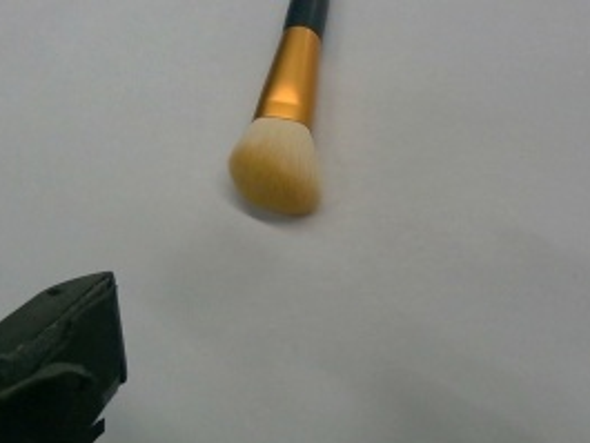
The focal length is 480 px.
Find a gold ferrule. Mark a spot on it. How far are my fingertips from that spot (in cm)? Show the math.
Where the fingertips would meet: pixel (351, 304), depth ≈ 11.2 cm
Gold ferrule: pixel (288, 94), depth ≈ 17.9 cm
Forward = object depth − fingertip depth = 17.9 − 11.2 = 6.7 cm
Right of the fingertips ≈ -1.8 cm
Down from the fingertips ≈ -7.3 cm
Straight-line distance = √(forward² + right² + down²) = √(6.7² + (-1.8)² + (-7.3)²) = 10.1 cm
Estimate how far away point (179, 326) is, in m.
0.166
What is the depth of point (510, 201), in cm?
17.0
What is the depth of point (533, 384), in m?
0.146
